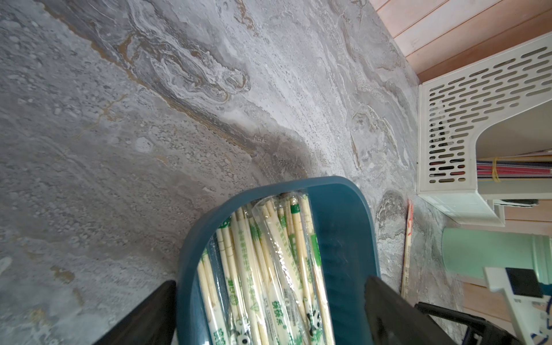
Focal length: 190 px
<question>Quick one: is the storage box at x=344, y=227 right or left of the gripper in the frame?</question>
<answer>Right</answer>
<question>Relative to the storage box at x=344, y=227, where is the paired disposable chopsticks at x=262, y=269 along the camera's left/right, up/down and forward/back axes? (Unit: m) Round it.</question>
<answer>Left by 0.08 meters, down by 0.02 meters, back by 0.04 meters</answer>
